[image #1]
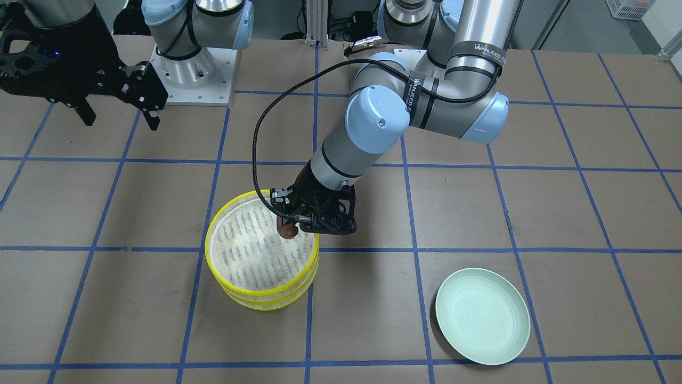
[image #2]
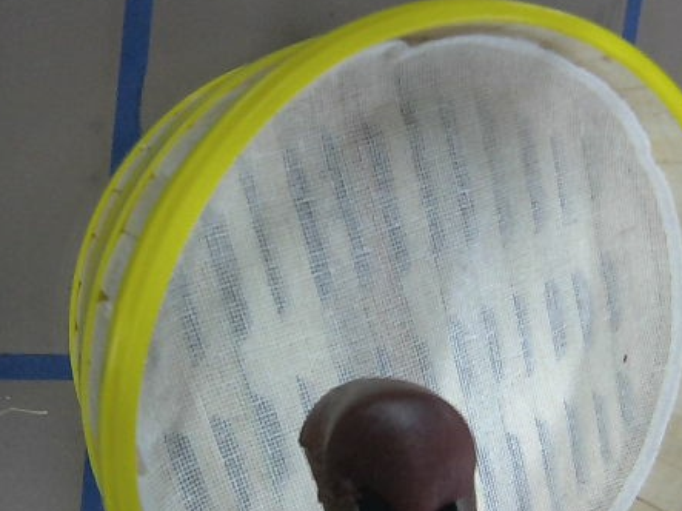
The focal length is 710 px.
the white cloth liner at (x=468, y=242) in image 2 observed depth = 25 cm.
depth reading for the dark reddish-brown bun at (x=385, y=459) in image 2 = 14 cm.
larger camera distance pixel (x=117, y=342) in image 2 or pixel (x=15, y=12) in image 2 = Pixel (x=15, y=12) in image 2.
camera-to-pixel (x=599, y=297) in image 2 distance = 27 cm.
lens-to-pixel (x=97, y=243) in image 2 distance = 22 cm.
